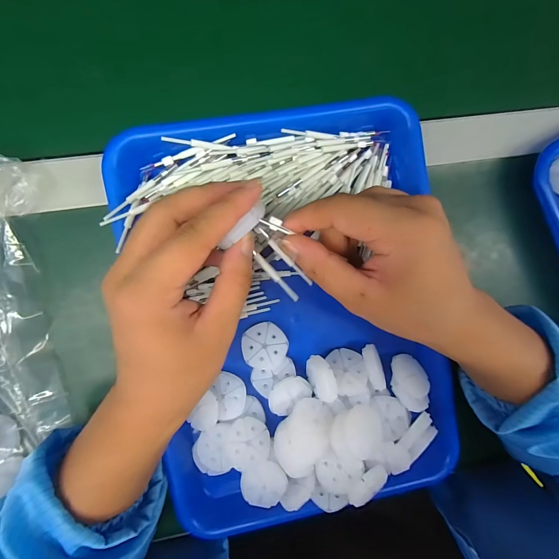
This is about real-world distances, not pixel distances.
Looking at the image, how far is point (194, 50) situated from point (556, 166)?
700 mm

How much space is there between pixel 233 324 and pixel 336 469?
165 millimetres

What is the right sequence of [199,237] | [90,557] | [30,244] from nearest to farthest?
1. [199,237]
2. [90,557]
3. [30,244]

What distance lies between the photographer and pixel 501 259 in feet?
1.008

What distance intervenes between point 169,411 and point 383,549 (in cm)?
22.7

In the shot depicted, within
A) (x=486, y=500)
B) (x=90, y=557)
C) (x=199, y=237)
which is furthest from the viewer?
(x=486, y=500)

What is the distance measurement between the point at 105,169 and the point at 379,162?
0.711 ft

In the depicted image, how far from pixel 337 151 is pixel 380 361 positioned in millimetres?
187

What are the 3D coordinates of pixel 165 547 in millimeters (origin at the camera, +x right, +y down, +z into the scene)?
(-102, 239, 282)

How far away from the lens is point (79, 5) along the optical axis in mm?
541

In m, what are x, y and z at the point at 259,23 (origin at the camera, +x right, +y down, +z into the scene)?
(-0.043, -0.543, 0.668)

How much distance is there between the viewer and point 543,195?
0.925 ft

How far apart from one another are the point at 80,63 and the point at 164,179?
580 mm

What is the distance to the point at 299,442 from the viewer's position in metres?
0.252

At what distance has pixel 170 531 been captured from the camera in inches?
10.51

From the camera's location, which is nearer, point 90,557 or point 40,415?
point 90,557

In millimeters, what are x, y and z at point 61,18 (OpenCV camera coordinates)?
(-380, -456, 546)

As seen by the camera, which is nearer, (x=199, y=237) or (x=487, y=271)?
(x=199, y=237)

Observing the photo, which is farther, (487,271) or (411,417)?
(487,271)

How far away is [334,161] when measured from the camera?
0.263 metres

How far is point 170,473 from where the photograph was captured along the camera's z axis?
0.835ft

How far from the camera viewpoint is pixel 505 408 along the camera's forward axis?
25.0cm

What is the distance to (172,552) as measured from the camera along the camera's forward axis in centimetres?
27.8
